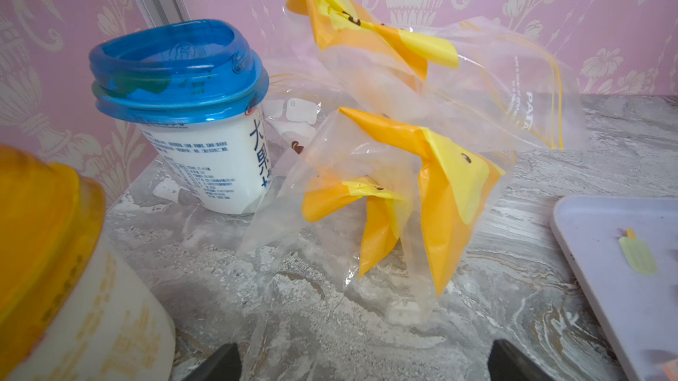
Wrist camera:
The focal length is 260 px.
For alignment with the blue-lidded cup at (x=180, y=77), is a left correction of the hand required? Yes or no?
yes
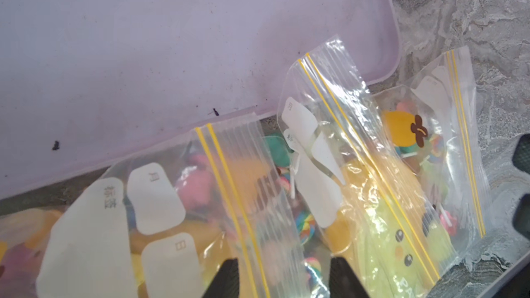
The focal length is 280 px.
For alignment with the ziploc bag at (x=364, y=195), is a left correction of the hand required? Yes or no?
no
